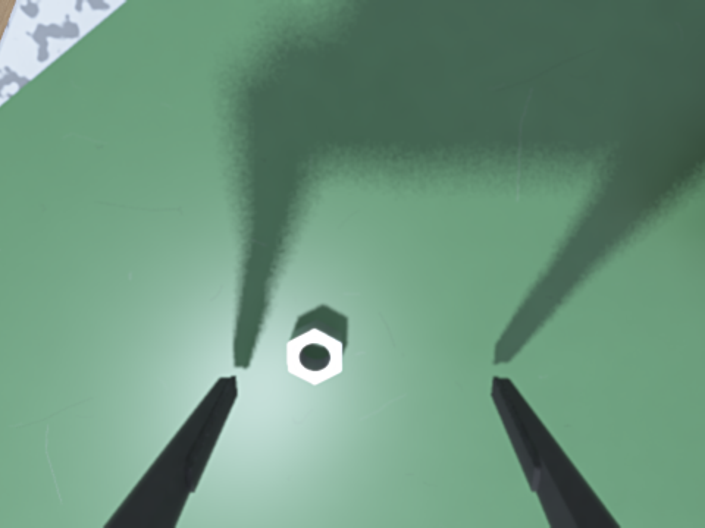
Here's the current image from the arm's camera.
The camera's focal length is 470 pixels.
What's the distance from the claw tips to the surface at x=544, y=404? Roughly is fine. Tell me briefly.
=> The surface at x=544, y=404 sits 0.05 meters from the gripper's fingertips.
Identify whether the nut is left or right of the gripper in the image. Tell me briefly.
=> The nut is positioned to the gripper's left.
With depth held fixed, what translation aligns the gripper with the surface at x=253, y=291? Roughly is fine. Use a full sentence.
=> To center the surface at x=253, y=291 on the tool axis, the gripper moves 0.03 meters left and 0.02 meters up.
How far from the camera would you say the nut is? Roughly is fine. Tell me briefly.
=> The nut sits 0.12 meters from the camera.
